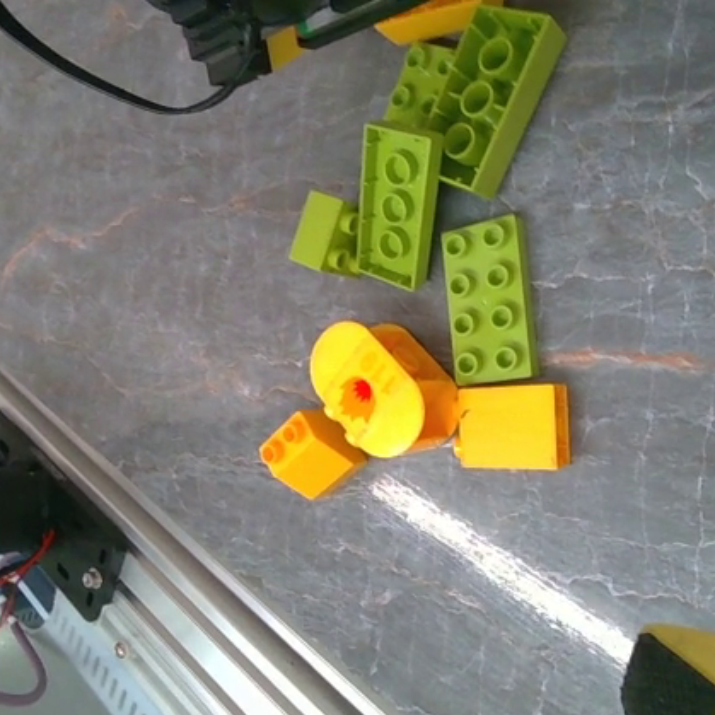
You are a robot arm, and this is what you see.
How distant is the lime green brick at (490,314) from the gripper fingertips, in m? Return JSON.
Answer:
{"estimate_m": 0.195}
